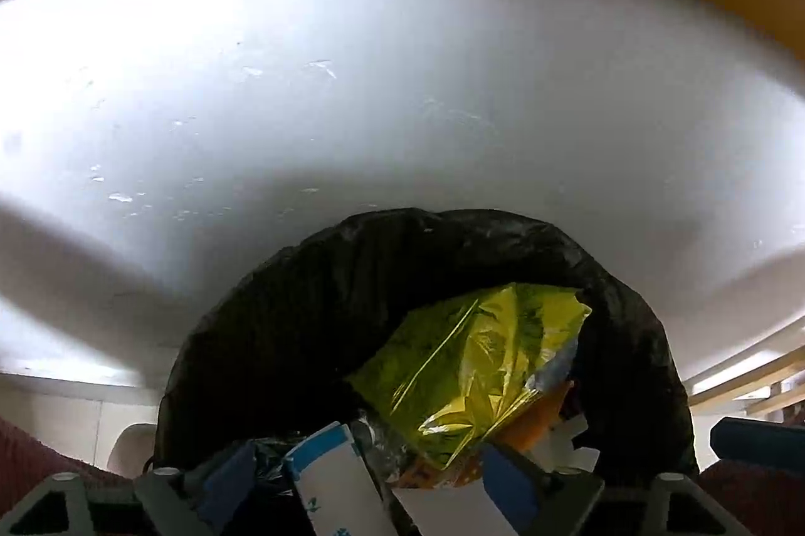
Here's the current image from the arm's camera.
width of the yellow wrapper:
12 cm.
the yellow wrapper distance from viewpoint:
25 cm.
